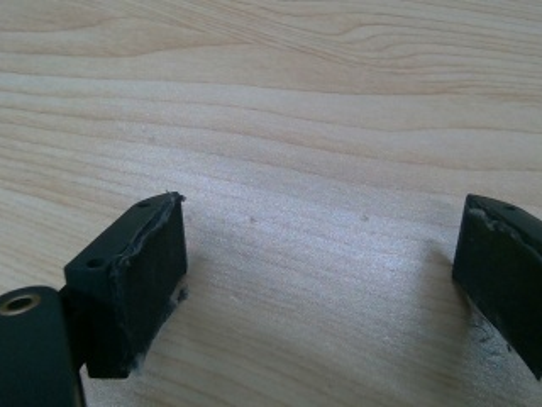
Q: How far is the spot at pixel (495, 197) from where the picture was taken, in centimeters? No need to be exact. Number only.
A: 11
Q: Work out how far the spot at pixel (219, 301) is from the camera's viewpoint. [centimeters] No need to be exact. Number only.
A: 10
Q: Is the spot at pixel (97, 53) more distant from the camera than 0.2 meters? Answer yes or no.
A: no
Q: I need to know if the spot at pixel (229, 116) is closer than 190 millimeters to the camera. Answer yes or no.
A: yes
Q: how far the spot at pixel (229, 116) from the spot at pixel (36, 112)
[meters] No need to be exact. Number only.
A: 0.07
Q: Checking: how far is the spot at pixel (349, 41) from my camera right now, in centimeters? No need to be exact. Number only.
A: 14
